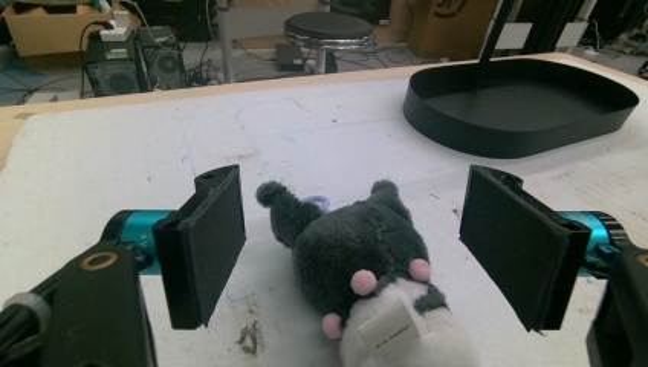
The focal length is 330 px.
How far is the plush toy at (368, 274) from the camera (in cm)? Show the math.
Physical span ≈ 6.0 cm
Opposite edges: (312, 303), (425, 246)
Apparent span = sqrt((425 - 312)^2 + (303 - 246)^2) = 127 px
Distance = focal length * physical span / apparent span = 330 * 6.0 / 127 = 15.6 cm
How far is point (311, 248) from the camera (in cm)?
15.4
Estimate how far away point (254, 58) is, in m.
2.192
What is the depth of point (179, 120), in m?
0.321
